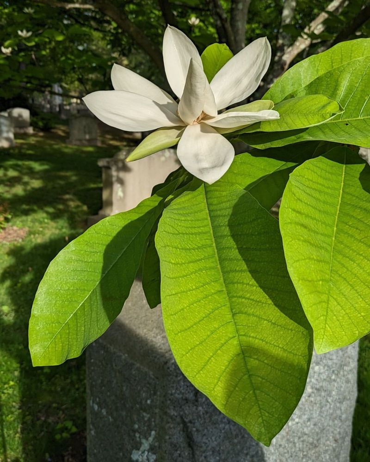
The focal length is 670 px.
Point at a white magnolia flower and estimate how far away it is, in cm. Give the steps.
Position in the image: (191, 106)
Endpoints: (96, 116), (270, 102)
Size in the image = sqrt((270 - 96)^2 + (116 - 102)^2) = 175 px
Real size: about 18.9 cm
Depth = focal length * real size / size in the image = 670 * 18.9 / 175 = 72.4 cm
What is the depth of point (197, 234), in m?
0.652
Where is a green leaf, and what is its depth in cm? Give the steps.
Position in the image: (233, 306)
Endpoints: (198, 182), (270, 440)
Size in the image = sqrt((270 - 198)^2 + (440 - 182)^2) = 268 px
Real size: about 24.4 cm
Depth = focal length * real size / size in the image = 670 * 24.4 / 268 = 61.0 cm
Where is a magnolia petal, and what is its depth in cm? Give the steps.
Position in the image: (129, 111)
Endpoints: (82, 98), (183, 122)
Size in the image = sqrt((183 - 82)^2 + (122 - 98)^2) = 104 px
Real size: about 11.3 cm
Depth = focal length * real size / size in the image = 670 * 11.3 / 104 = 72.8 cm
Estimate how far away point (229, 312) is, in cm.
60.7
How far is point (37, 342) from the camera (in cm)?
68.1
